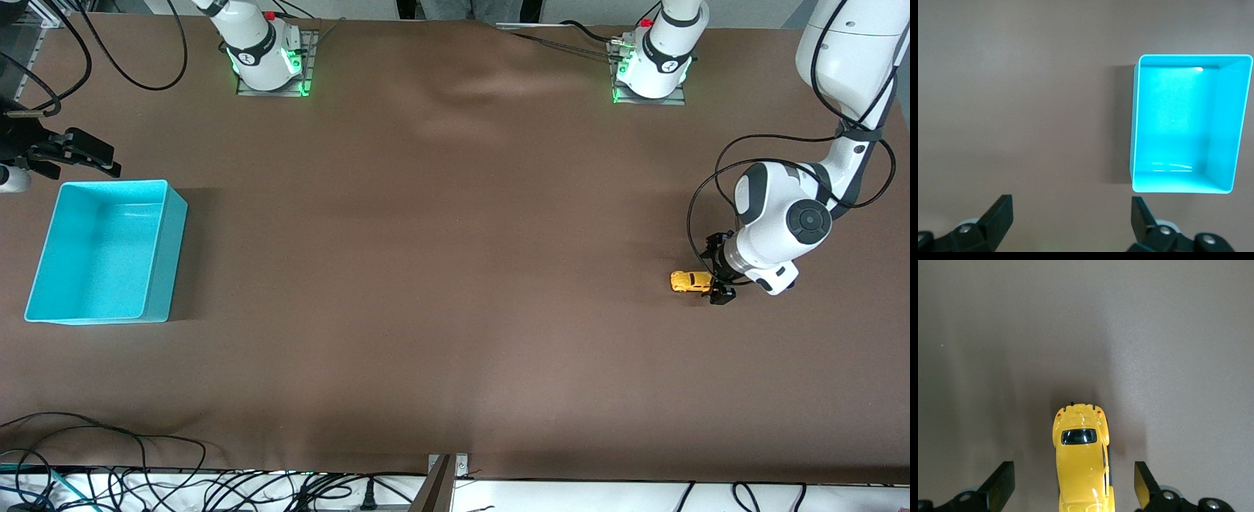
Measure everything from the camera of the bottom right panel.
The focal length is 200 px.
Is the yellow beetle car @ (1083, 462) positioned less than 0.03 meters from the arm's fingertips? yes
